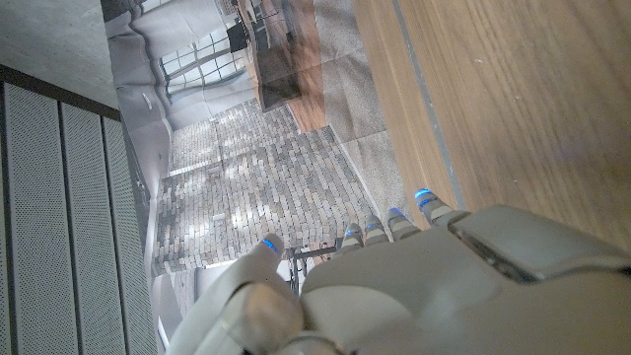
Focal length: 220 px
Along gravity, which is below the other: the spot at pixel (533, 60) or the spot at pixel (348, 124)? spot at pixel (533, 60)
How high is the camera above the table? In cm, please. 10.4
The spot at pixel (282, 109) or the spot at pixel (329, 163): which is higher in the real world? spot at pixel (282, 109)
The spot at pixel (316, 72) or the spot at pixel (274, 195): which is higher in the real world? spot at pixel (274, 195)
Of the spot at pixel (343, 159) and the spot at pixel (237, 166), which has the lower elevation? spot at pixel (343, 159)
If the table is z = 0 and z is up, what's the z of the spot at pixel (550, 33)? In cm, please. 0.0
